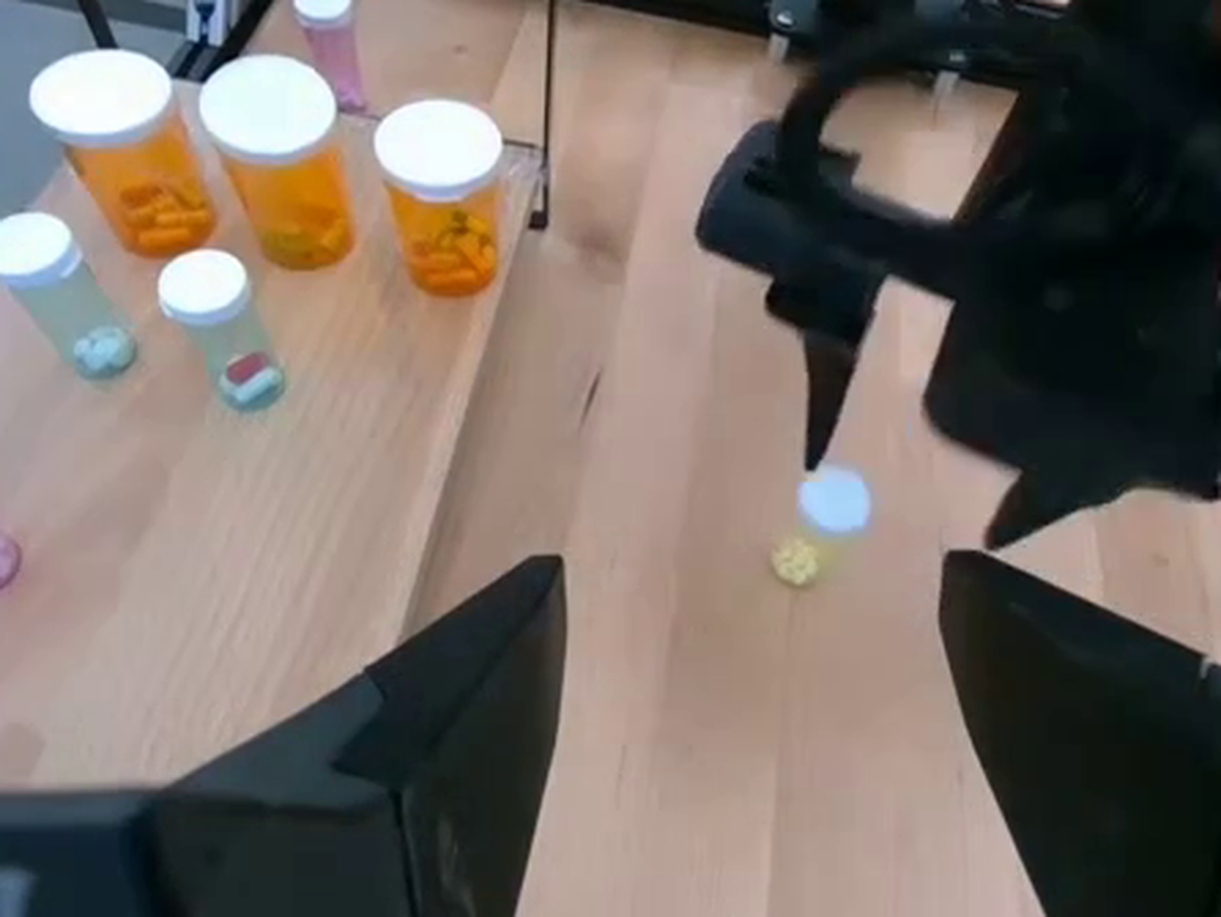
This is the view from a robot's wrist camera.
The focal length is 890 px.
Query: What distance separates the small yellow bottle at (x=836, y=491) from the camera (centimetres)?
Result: 32.6 cm
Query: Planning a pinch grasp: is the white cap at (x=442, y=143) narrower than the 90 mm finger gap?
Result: Yep
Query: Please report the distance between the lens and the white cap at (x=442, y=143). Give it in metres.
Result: 0.321 m
